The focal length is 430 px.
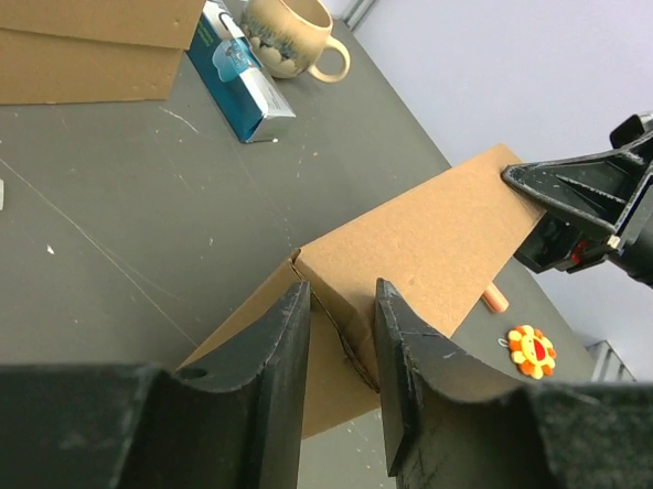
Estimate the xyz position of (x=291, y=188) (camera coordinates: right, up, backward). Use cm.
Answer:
(-3.6, 5.8, -44.8)

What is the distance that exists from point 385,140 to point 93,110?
0.39m

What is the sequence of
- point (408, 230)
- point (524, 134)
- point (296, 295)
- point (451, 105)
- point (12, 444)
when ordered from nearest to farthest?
point (12, 444), point (296, 295), point (408, 230), point (524, 134), point (451, 105)

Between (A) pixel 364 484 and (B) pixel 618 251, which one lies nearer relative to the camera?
(B) pixel 618 251

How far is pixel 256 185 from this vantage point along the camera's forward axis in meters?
0.42

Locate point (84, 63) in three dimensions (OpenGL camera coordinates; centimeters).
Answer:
(-18.2, 13.6, -32.4)

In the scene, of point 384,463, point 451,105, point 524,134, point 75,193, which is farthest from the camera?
point 451,105

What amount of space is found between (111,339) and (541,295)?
23.46 inches

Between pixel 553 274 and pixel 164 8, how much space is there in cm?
67.2

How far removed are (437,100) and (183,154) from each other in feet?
1.71

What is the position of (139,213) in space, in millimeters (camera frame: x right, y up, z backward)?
(-144, 24, -334)

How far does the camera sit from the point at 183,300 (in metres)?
0.32

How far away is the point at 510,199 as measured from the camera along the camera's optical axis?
28.0 centimetres

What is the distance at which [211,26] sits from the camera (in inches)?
17.69

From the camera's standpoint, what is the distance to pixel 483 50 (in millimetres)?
684

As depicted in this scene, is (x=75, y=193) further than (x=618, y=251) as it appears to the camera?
Yes

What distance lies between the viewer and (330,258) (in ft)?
0.52

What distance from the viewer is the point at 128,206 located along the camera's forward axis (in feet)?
1.08

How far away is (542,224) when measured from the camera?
33.5 centimetres

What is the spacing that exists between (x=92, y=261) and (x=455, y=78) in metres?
0.65

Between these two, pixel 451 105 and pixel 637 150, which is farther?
pixel 451 105

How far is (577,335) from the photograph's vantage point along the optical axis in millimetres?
713

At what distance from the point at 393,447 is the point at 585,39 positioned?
0.70m
